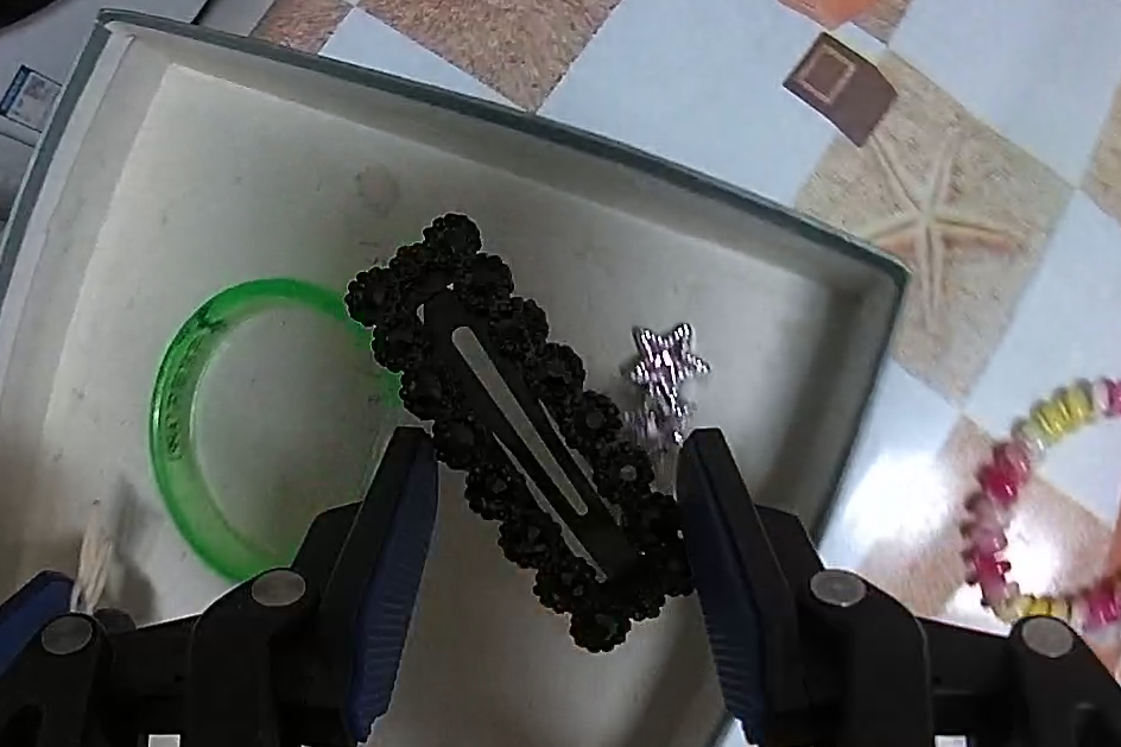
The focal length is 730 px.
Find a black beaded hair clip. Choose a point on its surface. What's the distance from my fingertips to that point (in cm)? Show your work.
Where the fingertips would meet: at (561, 469), depth ≈ 12.9 cm
Black beaded hair clip: at (609, 564), depth ≈ 12.3 cm
Forward = object depth - fingertip depth = 12.3 - 12.9 = -0.6 cm
Right of the fingertips ≈ 0.9 cm
Down from the fingertips ≈ 1.6 cm
Straight-line distance = sqrt(forward^2 + right^2 + down^2) = sqrt((-0.6)^2 + 0.9^2 + 1.6^2) = 1.9 cm
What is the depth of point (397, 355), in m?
0.126
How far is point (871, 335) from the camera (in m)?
0.129
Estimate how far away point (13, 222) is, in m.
0.161
